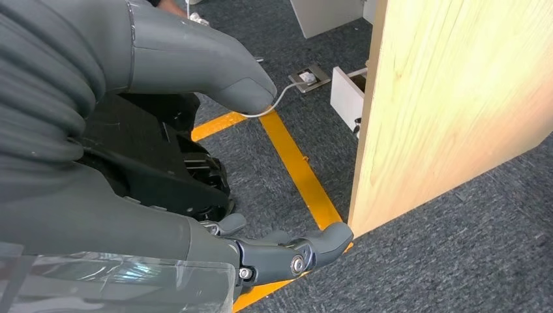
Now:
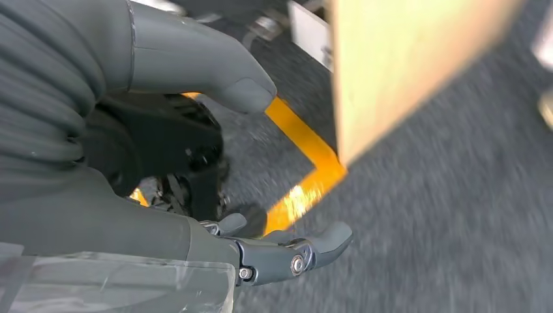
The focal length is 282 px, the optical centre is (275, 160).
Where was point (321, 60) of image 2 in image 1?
[352, 128]
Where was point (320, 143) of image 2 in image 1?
[331, 209]
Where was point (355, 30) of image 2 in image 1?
[388, 124]
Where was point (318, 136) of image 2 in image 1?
[330, 201]
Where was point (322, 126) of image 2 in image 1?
[337, 191]
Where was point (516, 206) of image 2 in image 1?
out of view
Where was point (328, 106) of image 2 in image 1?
[348, 173]
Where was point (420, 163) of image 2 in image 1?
[430, 258]
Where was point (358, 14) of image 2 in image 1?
[395, 111]
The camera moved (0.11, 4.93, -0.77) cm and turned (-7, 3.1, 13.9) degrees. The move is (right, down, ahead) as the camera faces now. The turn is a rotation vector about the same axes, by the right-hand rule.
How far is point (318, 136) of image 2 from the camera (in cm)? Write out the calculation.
Same point in image 1: (330, 201)
Lens distortion: small
With the camera's turn undone = (330, 201) rotated by (7, -3.1, -13.9) degrees = (318, 154)
Shift in y = 154 - 136 = 18 px
Pixels from centre = 154 - 160 = -6 px
Depth = (focal length · move down - pixels from centre · move ahead) / shift = (282 · 4.93 - (-6) · (-0.77)) / 18 = (1390.26 - 4.62) / 18 = 1385.64 / 18 = 77.0 cm
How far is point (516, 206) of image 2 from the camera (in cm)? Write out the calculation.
Same point in image 1: out of view, so can't triangulate
Depth ≈ 59.8 cm
